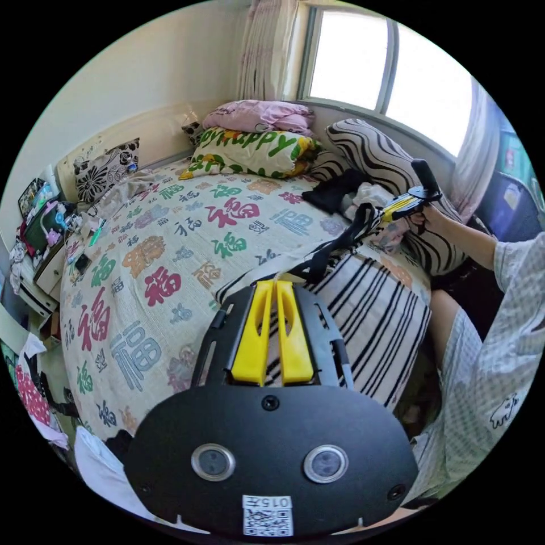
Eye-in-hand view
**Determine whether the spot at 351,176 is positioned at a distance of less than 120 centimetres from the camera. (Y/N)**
Y

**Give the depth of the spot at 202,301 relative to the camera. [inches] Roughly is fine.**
15 inches

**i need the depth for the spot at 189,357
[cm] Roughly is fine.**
30 centimetres

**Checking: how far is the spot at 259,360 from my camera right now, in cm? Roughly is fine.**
7 centimetres

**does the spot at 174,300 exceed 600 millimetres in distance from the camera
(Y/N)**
N

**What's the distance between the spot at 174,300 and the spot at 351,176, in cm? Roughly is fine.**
92 centimetres

